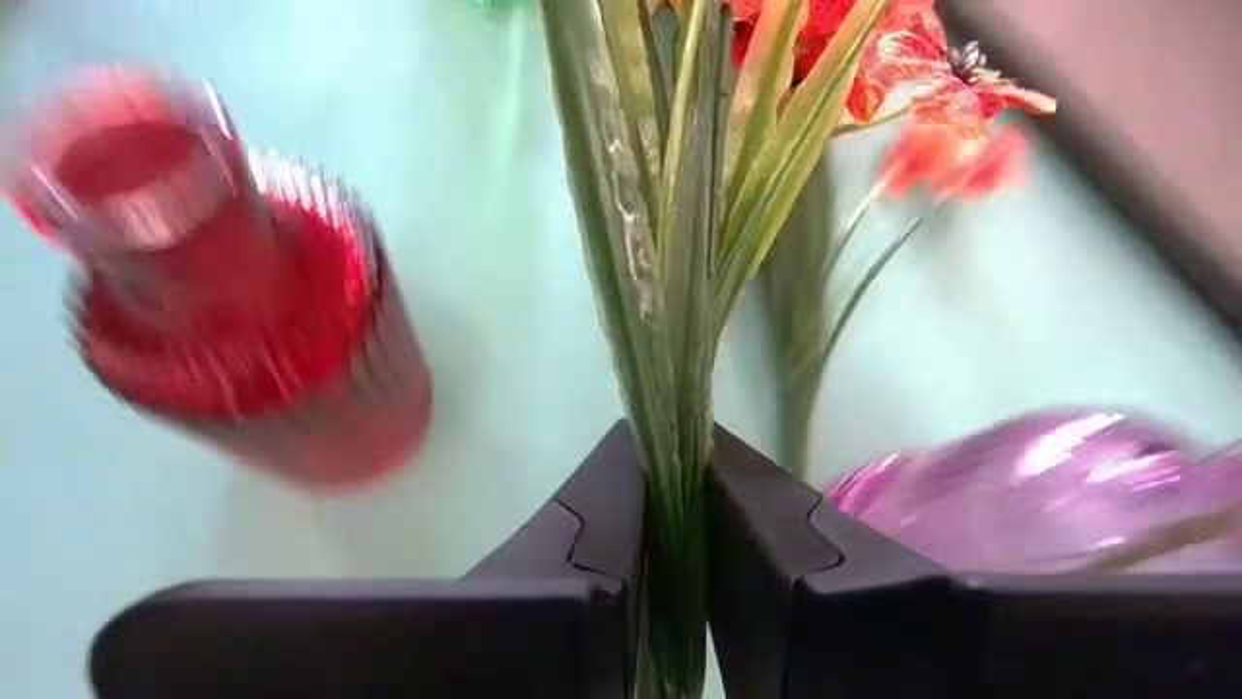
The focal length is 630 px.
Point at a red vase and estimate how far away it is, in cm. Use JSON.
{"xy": [243, 331], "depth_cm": 11.8}
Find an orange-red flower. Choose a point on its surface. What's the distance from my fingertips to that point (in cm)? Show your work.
Where the fingertips would meet: pixel (679, 453), depth ≈ 10.9 cm
Orange-red flower: pixel (963, 166), depth ≈ 26.9 cm
Ahead = object depth - fingertip depth = 26.9 - 10.9 = 16.0 cm
Right of the fingertips ≈ 13.8 cm
Down from the fingertips ≈ -9.6 cm
Straight-line distance = √(ahead² + right² + down²) = √(16.0² + 13.8² + (-9.6)²) = 23.2 cm
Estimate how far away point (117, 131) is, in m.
0.10
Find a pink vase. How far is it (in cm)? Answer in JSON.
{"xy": [1041, 492], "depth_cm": 13.3}
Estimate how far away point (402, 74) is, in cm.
26.6
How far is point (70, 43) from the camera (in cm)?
24.6
